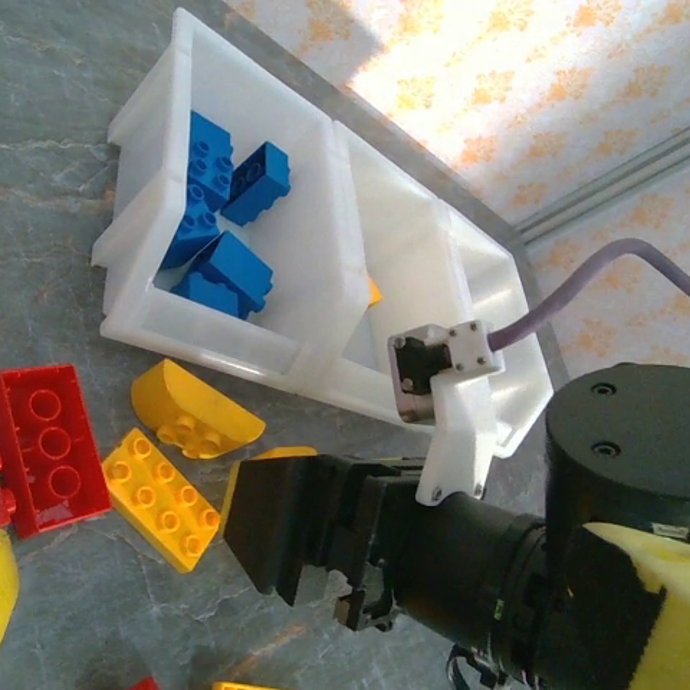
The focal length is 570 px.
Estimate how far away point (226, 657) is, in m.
0.260
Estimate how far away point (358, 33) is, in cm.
57.9
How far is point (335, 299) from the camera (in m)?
0.310
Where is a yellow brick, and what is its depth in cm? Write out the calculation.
Position in the image: (151, 492)
Opposite edges: (110, 452), (206, 548)
Apparent size = sqrt((206 - 110)^2 + (548 - 452)^2) = 136 px
Physical size ≈ 6.3 cm
Distance from the camera = focal length * physical size / apparent size = 570 * 6.3 / 136 = 26.4 cm
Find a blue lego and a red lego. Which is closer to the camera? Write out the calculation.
Blue lego: pixel (263, 176), depth ≈ 35.1 cm
Red lego: pixel (36, 408), depth ≈ 23.1 cm
Compare the depths: 23.1 < 35.1
Closer: red lego
